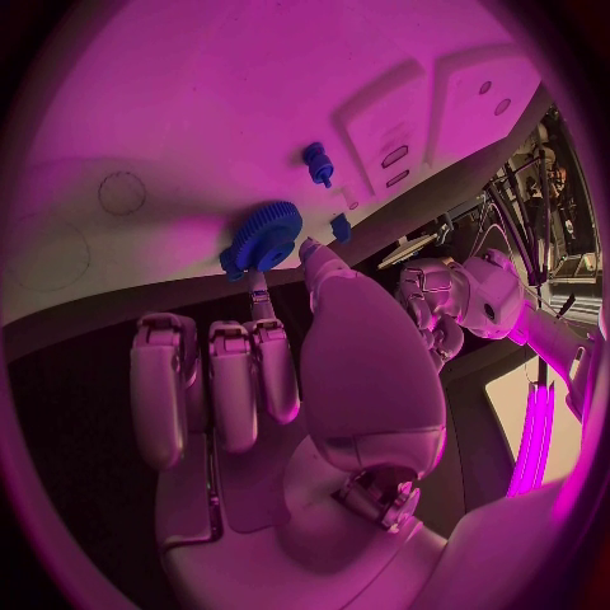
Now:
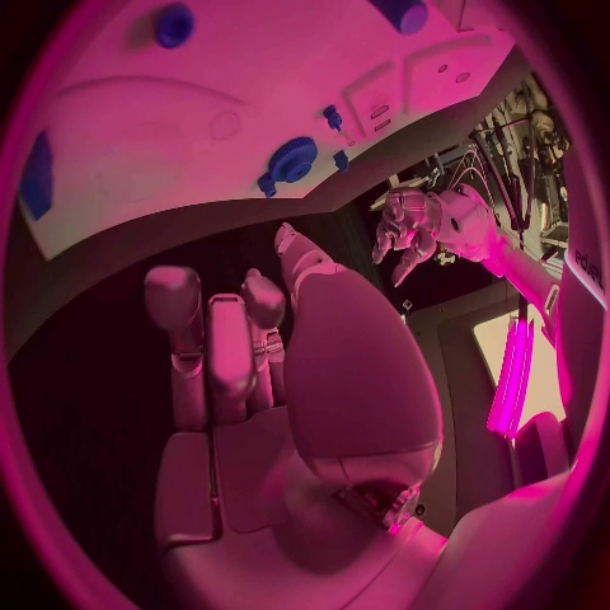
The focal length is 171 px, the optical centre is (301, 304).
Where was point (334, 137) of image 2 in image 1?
[328, 197]
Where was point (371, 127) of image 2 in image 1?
[382, 181]
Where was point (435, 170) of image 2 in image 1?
[443, 227]
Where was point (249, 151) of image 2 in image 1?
[186, 224]
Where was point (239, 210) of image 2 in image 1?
[210, 284]
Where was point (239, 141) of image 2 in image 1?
[159, 212]
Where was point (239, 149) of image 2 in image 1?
[165, 222]
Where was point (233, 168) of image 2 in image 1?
[170, 246]
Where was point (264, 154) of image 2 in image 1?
[215, 225]
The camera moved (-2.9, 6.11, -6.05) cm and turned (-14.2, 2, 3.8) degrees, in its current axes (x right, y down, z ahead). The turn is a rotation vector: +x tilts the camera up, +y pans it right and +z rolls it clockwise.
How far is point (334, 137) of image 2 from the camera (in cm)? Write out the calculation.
Match in image 1: (328, 197)
Lens distortion: too large to triangulate
Depth by eye ≈ 17.7 cm
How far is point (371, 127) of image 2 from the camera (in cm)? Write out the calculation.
Match in image 1: (382, 181)
Lens distortion: too large to triangulate
Depth by eye ≈ 16.5 cm
